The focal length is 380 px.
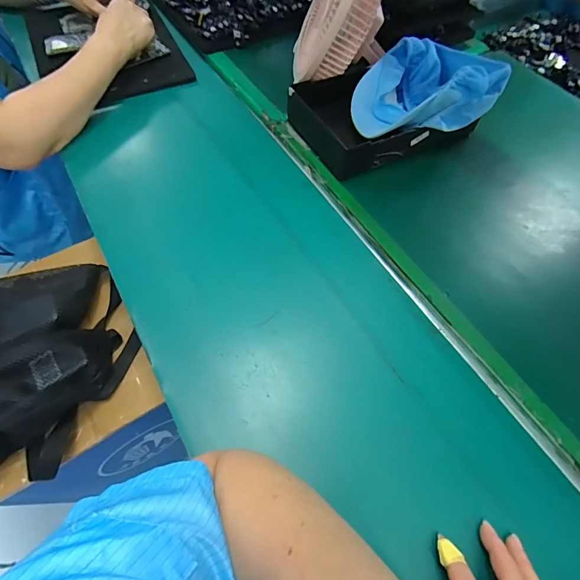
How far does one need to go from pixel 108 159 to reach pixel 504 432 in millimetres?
632

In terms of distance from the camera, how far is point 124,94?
635 mm

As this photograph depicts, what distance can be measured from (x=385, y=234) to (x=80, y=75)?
1.654 ft

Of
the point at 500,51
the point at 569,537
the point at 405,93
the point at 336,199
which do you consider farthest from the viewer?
the point at 500,51

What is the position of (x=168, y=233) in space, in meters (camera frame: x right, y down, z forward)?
(-0.161, -0.074, 0.499)

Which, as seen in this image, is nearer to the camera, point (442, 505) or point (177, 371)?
point (442, 505)

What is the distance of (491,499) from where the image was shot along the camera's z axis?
0.353 m

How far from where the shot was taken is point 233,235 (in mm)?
503

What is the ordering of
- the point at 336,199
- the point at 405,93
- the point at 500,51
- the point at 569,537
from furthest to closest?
the point at 500,51 > the point at 405,93 > the point at 336,199 > the point at 569,537

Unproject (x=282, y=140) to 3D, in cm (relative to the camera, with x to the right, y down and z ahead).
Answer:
(-1.1, -22.8, 57.8)

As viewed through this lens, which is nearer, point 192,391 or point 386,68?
point 192,391

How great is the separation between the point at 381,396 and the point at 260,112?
1.558 feet

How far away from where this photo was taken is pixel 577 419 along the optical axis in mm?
378

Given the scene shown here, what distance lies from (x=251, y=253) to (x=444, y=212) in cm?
27.3

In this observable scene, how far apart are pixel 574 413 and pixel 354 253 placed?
0.286 m

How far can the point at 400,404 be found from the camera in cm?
40.0

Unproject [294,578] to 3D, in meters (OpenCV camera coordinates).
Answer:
(0.002, 0.131, 0.172)

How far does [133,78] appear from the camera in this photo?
0.650 meters

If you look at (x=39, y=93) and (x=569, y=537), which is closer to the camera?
(x=569, y=537)

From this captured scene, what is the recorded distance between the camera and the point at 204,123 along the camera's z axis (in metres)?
0.620

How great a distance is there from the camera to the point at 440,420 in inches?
15.47

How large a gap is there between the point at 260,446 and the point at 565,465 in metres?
0.293

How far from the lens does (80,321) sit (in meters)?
0.573
